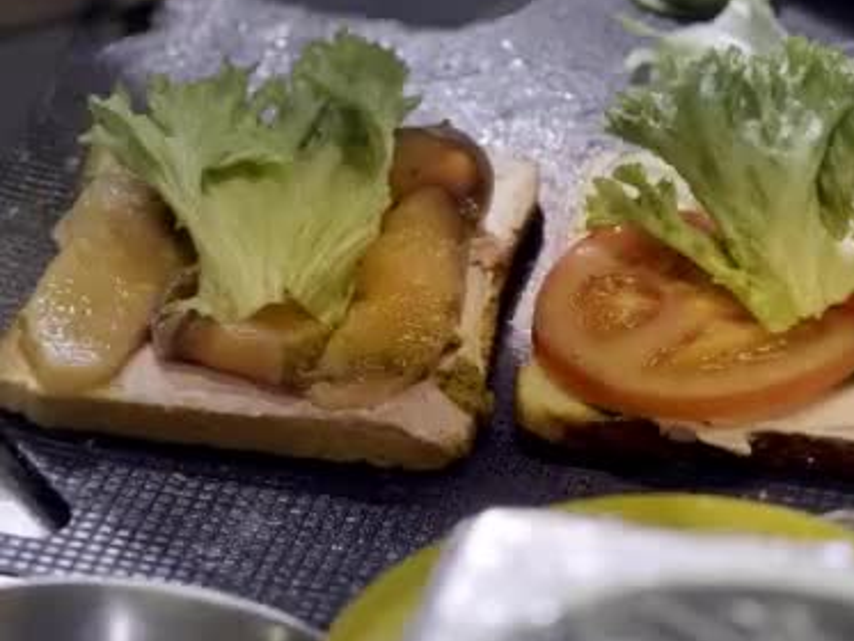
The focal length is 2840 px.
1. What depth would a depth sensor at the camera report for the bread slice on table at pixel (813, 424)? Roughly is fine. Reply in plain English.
Close to 618 mm.
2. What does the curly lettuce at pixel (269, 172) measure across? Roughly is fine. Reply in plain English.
Close to 69 mm.
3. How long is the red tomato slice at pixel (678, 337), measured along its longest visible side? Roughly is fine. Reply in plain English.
Probably 70 mm.
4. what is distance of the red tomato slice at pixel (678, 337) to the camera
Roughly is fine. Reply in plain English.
Looks like 624 mm.
